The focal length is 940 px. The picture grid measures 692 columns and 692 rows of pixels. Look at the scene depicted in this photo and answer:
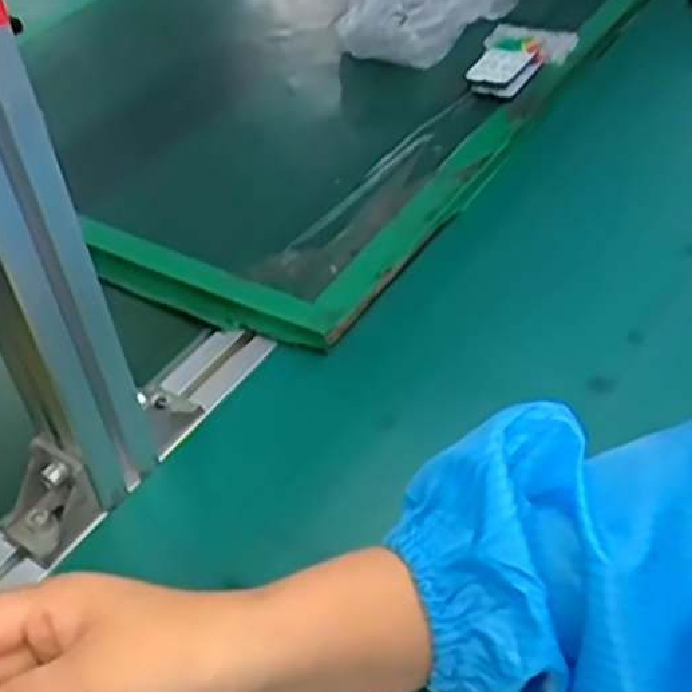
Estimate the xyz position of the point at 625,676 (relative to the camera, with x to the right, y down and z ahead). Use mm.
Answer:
(97, 114, 335)

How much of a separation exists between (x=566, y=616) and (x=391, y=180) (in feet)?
1.176

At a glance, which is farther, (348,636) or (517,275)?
(517,275)

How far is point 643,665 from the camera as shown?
0.335 metres

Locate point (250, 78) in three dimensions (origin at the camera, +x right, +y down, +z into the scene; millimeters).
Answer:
(-82, -230, 803)

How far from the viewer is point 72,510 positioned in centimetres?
46.7

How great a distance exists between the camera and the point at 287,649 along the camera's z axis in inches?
13.76

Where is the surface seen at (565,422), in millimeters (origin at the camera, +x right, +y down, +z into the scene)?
(87, 30, 380)

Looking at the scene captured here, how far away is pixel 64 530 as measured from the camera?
0.464 metres

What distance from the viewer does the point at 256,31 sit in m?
1.103

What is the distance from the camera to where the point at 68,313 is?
0.408m

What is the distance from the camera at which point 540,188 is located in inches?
28.76

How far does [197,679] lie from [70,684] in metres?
0.045

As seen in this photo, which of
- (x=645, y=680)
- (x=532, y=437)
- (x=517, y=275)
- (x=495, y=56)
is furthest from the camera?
(x=517, y=275)

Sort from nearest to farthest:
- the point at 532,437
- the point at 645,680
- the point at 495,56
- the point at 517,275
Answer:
the point at 645,680, the point at 532,437, the point at 495,56, the point at 517,275

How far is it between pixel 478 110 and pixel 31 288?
0.410 meters

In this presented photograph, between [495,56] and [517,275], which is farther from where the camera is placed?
[517,275]

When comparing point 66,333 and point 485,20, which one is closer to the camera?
point 66,333

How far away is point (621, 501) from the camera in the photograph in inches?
14.38

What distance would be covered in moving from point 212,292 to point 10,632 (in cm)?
26.1

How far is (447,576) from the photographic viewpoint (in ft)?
1.169

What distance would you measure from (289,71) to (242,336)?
0.287 meters

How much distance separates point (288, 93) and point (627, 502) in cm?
47.8
